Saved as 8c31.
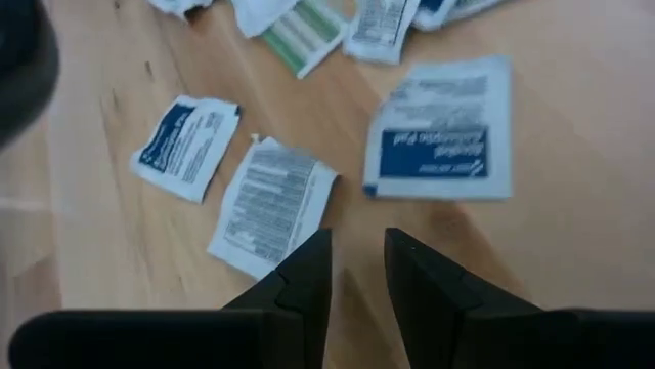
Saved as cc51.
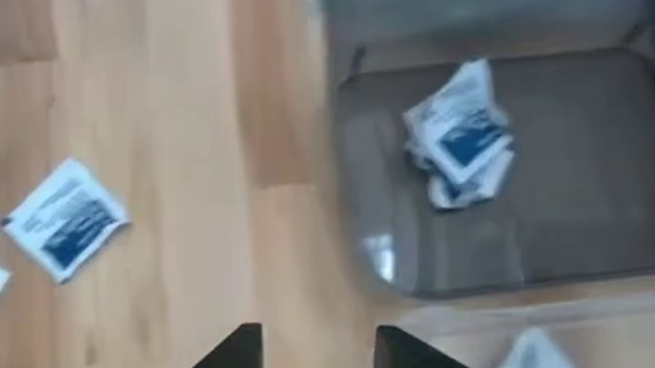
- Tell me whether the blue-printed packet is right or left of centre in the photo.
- Left.
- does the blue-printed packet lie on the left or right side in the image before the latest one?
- Right.
